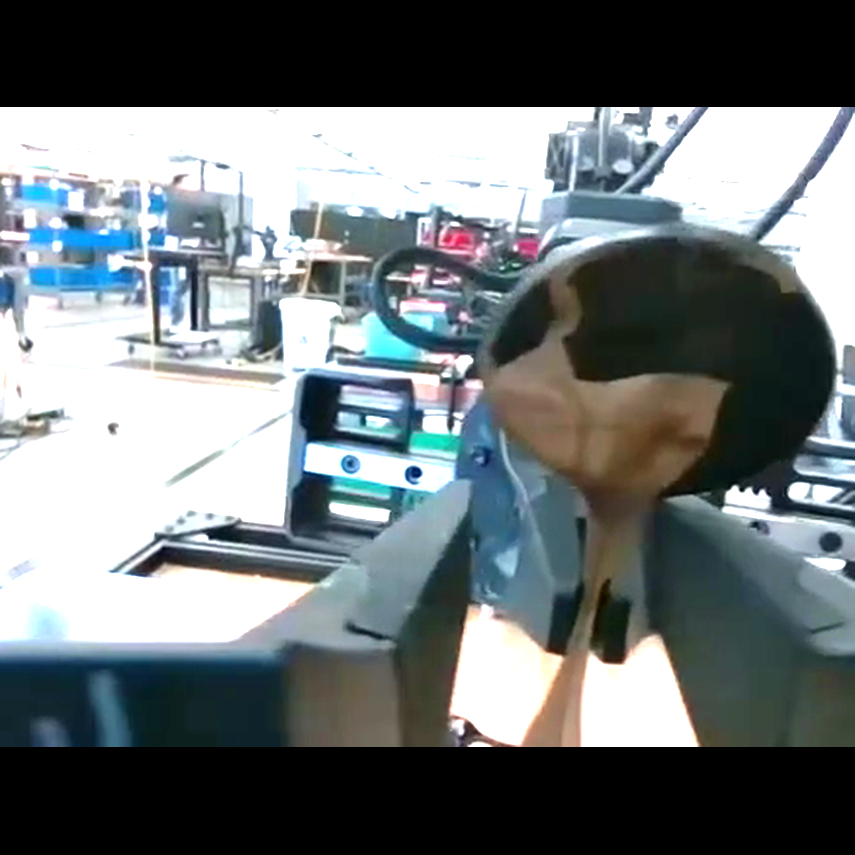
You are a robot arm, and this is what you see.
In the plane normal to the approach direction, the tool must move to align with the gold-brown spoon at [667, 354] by 0.01 meters right and 0.03 meters up.
